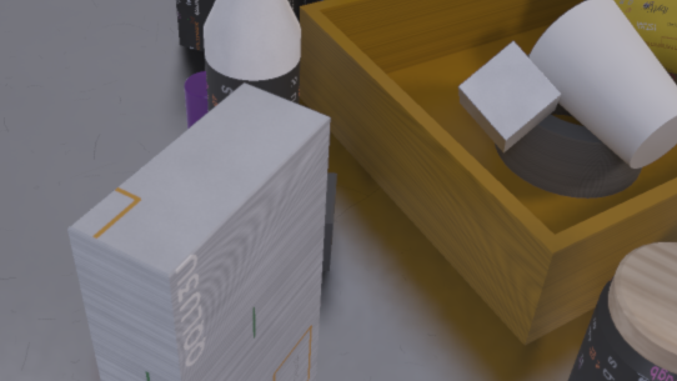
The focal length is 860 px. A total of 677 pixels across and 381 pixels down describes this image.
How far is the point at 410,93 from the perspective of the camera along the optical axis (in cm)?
63.7

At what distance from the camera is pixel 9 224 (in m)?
0.524

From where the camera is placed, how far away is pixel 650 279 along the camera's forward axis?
363 millimetres

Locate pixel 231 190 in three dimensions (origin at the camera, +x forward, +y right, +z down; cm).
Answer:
(28.8, -3.5, 0.0)

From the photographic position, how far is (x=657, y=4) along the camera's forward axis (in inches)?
21.56

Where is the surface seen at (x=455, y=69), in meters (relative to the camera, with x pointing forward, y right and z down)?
(0.664, 0.091, -0.095)

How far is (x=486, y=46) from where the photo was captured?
690 mm

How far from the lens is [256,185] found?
0.290 metres

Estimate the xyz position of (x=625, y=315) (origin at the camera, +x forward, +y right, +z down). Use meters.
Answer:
(0.351, 0.120, 0.052)

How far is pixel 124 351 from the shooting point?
0.303m

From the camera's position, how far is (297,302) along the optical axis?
367mm

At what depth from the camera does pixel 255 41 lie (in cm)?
46.6
